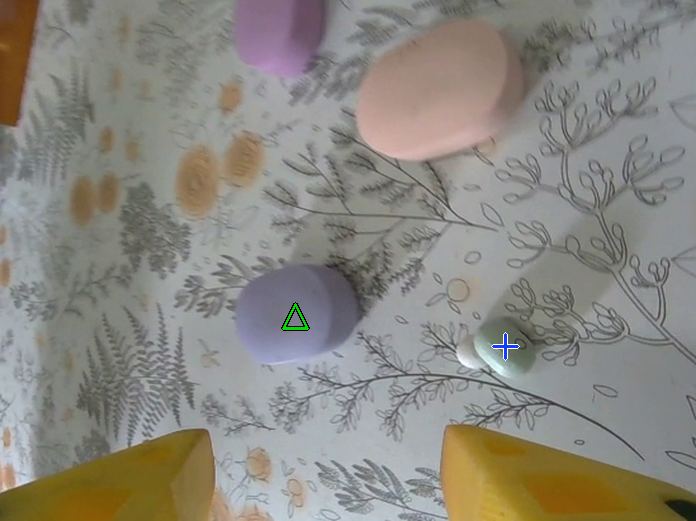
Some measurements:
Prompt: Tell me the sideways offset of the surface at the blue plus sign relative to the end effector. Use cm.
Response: Right: 6.0cm.

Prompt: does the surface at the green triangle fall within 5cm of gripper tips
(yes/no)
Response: No.

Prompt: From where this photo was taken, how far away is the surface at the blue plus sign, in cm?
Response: 16.4cm.

